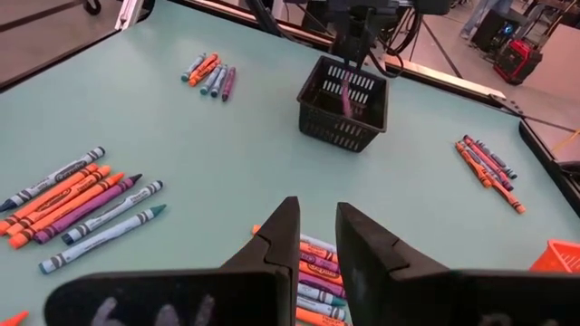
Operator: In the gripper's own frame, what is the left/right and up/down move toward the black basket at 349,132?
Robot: The alignment correction needed for the black basket at 349,132 in the gripper's own frame is 5.5 cm to the right and 3.5 cm down.
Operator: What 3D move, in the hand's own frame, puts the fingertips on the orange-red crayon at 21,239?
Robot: The gripper should go 20.8 cm to the left, 6.9 cm down and 8.1 cm forward.
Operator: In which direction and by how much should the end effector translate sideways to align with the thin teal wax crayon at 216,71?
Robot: About 12.9 cm to the left.
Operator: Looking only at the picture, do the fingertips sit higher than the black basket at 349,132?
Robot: No.
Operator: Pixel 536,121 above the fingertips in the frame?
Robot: Yes.
